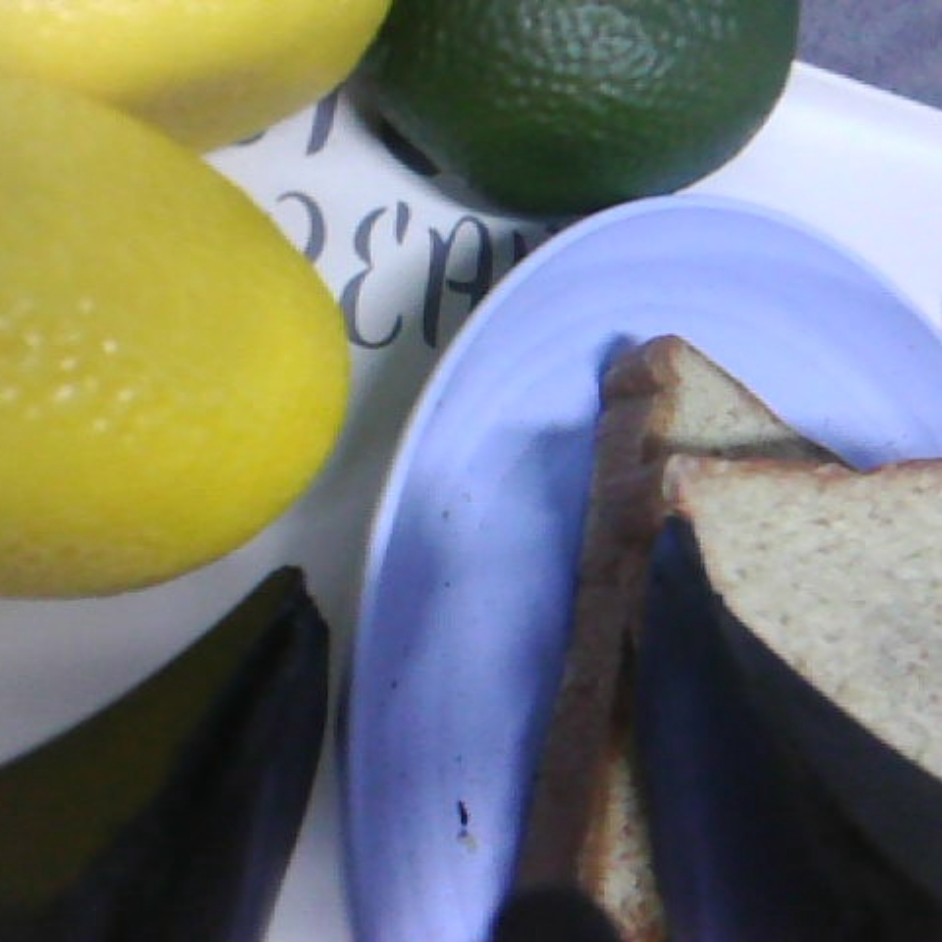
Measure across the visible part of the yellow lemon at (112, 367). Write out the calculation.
Actual span ≈ 4.9 cm
Opposite edges: (112, 110), (112, 593)
Span in pixels = 593 − 110 = 483 px
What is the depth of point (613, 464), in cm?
17.9
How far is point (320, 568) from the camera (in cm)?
16.3
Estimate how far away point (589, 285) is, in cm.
20.0
